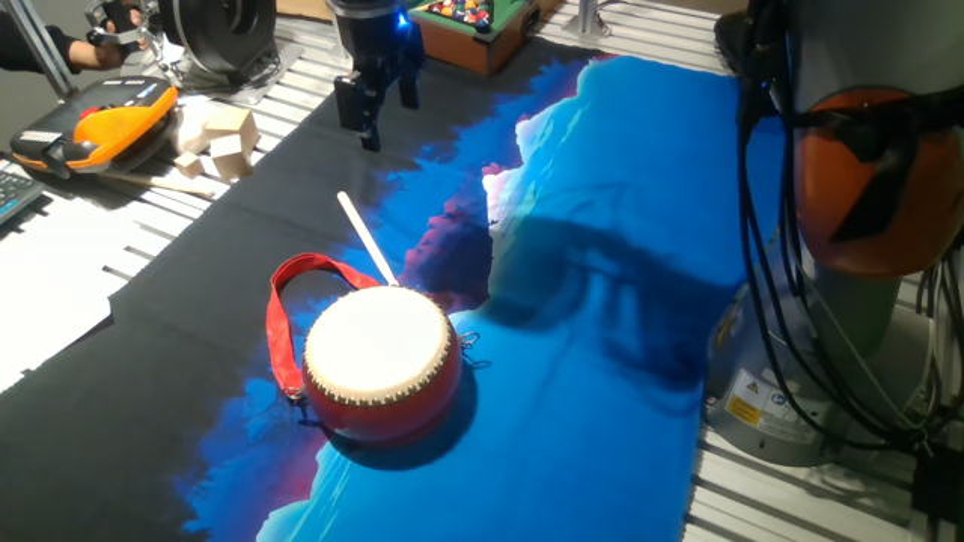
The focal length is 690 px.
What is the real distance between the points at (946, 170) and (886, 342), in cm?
24.1
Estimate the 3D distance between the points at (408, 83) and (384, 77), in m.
0.08
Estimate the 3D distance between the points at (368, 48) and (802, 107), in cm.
42.3
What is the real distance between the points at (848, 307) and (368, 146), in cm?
51.3
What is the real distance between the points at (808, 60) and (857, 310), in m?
0.20
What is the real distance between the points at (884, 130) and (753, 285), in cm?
26.8
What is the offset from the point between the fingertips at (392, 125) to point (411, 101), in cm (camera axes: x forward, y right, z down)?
1.7, 2.2, -3.3
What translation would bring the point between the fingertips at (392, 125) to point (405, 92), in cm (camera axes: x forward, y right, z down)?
1.1, 1.5, -4.2
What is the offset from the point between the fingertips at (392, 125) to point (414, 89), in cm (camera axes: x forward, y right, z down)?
0.0, 2.7, -4.3
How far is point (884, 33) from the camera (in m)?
0.44
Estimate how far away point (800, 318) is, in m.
0.66
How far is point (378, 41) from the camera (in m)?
0.71
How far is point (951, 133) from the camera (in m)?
0.45
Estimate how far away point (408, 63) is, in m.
0.79
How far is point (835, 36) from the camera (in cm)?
45.9
